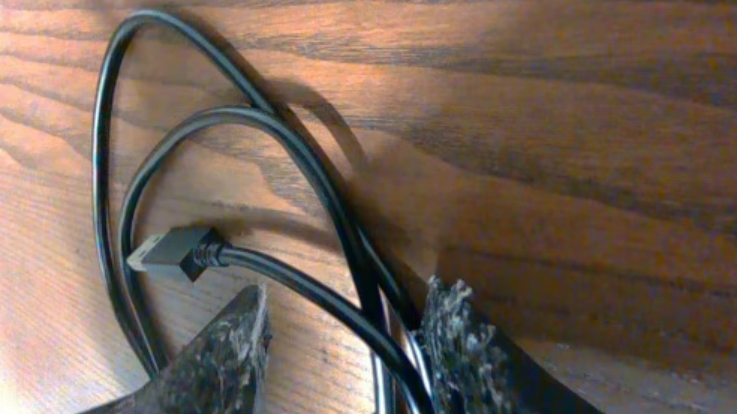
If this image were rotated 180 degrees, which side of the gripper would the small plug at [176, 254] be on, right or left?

right

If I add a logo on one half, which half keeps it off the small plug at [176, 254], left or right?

right

